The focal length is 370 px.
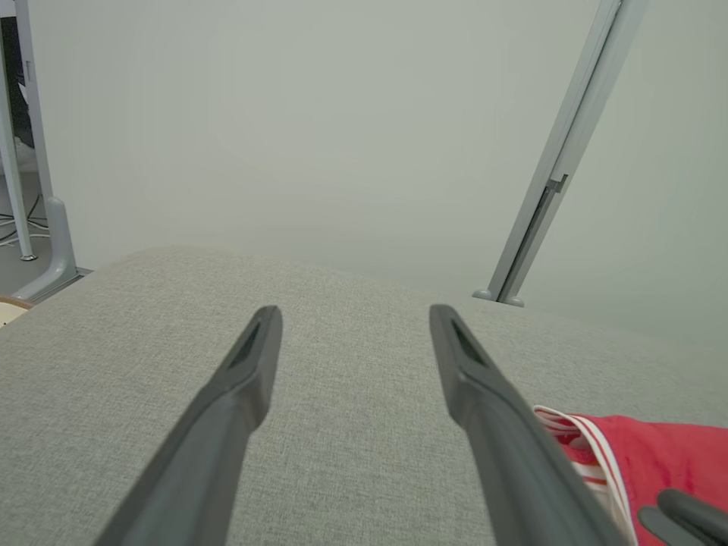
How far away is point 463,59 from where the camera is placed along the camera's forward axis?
2.090 feet

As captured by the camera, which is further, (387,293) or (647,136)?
(647,136)

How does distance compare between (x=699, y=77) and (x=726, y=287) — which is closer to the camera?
(x=699, y=77)

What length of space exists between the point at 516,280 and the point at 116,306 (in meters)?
0.726

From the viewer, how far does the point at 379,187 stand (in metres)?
0.739

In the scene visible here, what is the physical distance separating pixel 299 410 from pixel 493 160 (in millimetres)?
616

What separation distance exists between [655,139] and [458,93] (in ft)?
1.184

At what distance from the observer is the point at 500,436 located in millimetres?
66

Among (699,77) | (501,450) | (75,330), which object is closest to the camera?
(501,450)

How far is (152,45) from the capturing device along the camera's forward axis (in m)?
0.661

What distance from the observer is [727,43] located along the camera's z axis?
1.911 ft

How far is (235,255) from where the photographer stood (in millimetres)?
462

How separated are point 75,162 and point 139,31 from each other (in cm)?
30.4

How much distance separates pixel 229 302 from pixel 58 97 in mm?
692

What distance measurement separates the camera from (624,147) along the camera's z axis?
665 millimetres

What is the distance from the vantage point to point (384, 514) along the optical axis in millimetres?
191

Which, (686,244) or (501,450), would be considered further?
(686,244)

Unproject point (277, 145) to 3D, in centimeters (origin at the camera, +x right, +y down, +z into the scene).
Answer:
(-16.6, -24.2, 72.0)

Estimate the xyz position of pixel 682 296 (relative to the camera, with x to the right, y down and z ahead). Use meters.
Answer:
(0.676, 0.049, 0.766)

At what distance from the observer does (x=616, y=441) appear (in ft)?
0.686

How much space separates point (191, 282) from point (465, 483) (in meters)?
0.310

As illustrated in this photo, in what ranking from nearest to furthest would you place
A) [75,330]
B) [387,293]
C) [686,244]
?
[75,330], [387,293], [686,244]

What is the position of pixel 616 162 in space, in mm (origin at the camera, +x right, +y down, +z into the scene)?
(460, -202, 677)
